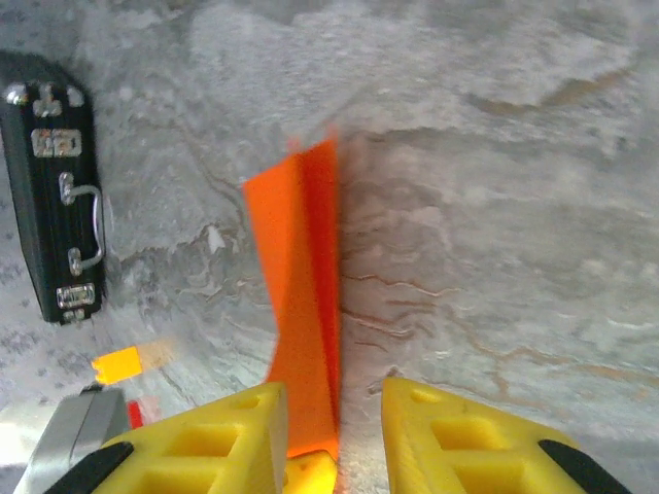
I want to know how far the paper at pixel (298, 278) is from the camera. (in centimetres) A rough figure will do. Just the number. 19
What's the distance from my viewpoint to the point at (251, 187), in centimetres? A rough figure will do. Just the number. 21
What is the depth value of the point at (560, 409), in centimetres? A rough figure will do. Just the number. 12
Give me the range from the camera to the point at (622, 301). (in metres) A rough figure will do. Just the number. 0.10
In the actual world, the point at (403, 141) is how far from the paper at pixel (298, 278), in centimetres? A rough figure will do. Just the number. 8
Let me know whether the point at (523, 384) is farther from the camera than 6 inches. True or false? false
